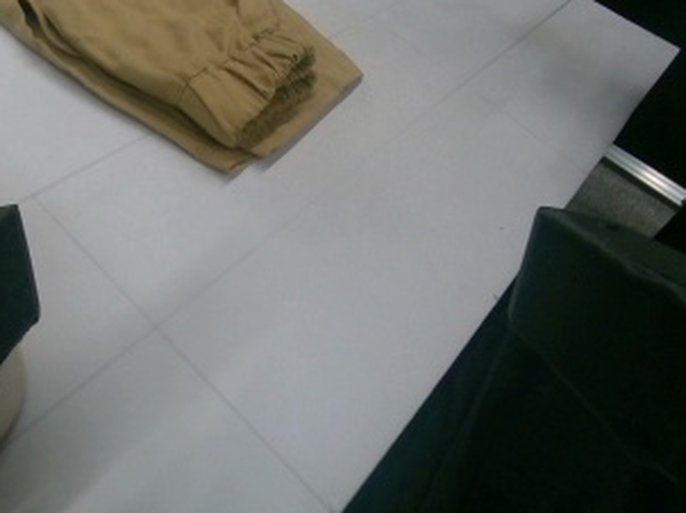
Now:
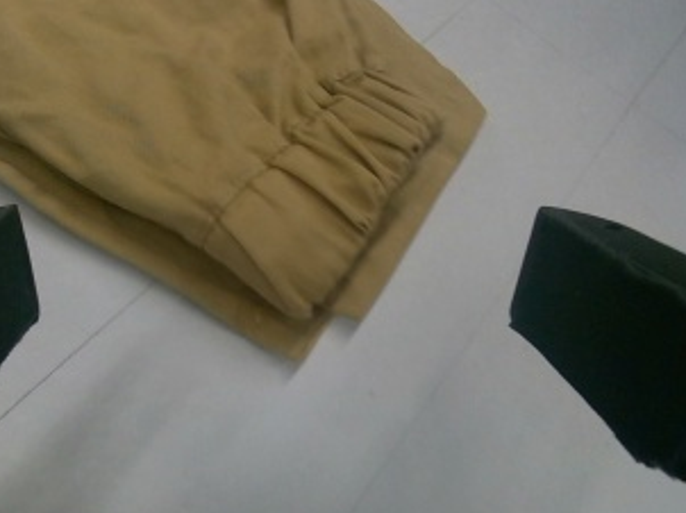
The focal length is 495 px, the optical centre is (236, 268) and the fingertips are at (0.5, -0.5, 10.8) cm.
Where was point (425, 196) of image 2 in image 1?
[317, 109]
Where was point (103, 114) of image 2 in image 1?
[129, 41]
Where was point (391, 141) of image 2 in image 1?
[283, 54]
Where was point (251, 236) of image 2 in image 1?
[204, 92]
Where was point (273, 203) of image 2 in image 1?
[218, 79]
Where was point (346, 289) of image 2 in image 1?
[260, 143]
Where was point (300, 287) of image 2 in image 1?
[229, 118]
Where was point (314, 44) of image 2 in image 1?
[251, 19]
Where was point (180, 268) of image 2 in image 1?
[166, 123]
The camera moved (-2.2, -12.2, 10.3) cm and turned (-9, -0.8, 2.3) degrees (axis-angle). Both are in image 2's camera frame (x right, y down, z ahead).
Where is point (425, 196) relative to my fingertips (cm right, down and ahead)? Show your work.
Match in image 1: (317, 109)
Lens distortion: small
Without the rotation = (317, 109) rotated by (9, 0.8, -2.3) degrees = (321, 14)
Disparity in y = 14 − 196 = -182 px
Pixels from centre = 14 − 268 = -254 px
Depth = (focal length × move down − pixels from centre × move ahead) ÷ disparity = (495 × (-12.2) − (-254) × 10.3) ÷ (-182) = (-6039 − (-2616.2)) ÷ (-182) = -3422.8 ÷ (-182) = 18.8 cm
Right of the camera = (x − centre x) × depth ÷ focal length = (425 − 236) × 18.8 ÷ 495 = 7.2 cm
Down from the camera = (y − centre y) × depth ÷ focal length = (196 − 268) × 18.8 ÷ 495 = -2.7 cm
Offset = (right, down, depth) − fingertips = (7.2, -2.7, 18.8) − (0.5, -0.5, 10.8) = (6.7, -2.2, 8.0) cm
Between the fingers? no
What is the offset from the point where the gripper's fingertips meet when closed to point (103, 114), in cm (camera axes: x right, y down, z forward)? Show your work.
Match in image 1: (129, 41)
Lens distortion: small
Without the rotation = (129, 41) rotated by (9, 0.8, -2.3) degrees = (115, -55)
Disparity in y = -55 − 114 = -169 px
Pixels from centre = -55 − 268 = -323 px
Depth = (focal length × move down − pixels from centre × move ahead) ÷ disparity = (495 × (-12.2) − (-323) × 10.3) ÷ (-169) = (-6039 − (-3326.9)) ÷ (-169) = -2712.1 ÷ (-169) = 16.0 cm
Right of the camera = (x − centre x) × depth ÷ focal length = (103 − 236) × 16.0 ÷ 495 = -4.3 cm
Down from the camera = (y − centre y) × depth ÷ focal length = (114 − 268) × 16.0 ÷ 495 = -5.0 cm
Offset = (right, down, depth) − fingertips = (-4.3, -5.0, 16.0) − (0.5, -0.5, 10.8) = (-4.8, -4.5, 5.2) cm
Between the fingers? no
